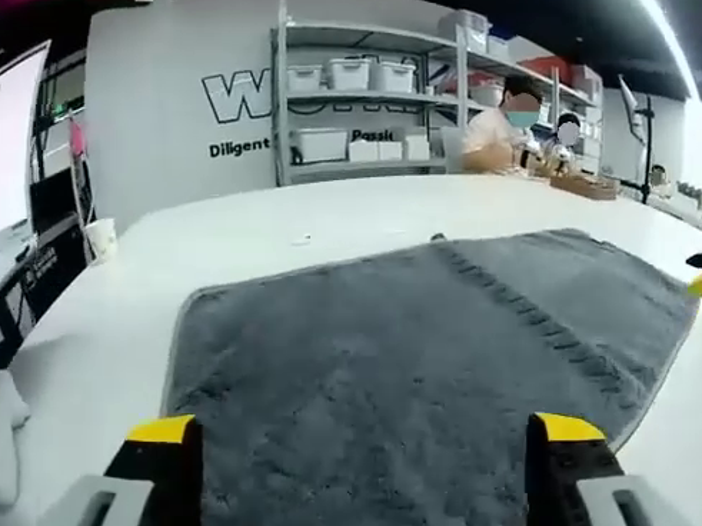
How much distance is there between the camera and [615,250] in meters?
0.41

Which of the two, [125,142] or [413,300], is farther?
[125,142]

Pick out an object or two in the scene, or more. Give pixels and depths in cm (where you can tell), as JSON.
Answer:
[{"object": "white table", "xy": [228, 237], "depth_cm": 52.1}, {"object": "grey towel", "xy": [399, 388], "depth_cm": 18.9}, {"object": "ridged band", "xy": [528, 319]}]

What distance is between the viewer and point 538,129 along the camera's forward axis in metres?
2.82

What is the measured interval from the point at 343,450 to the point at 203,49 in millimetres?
2911

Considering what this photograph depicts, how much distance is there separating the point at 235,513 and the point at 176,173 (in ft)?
8.81

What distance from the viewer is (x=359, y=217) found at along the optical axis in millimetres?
583

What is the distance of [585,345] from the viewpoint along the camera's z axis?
0.669ft

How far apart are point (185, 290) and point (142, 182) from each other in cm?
243.3

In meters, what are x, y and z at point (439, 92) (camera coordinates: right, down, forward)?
(0.879, -1.767, 2.647)

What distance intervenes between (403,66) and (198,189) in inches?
77.35

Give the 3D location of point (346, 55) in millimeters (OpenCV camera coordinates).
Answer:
(-59, -1945, 2334)

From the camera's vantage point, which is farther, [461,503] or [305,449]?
[305,449]

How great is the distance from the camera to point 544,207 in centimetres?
69.3

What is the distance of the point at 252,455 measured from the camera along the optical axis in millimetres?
142

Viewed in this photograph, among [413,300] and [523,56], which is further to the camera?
[523,56]

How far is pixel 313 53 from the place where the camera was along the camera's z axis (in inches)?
87.40

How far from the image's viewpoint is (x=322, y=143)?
2.26 meters
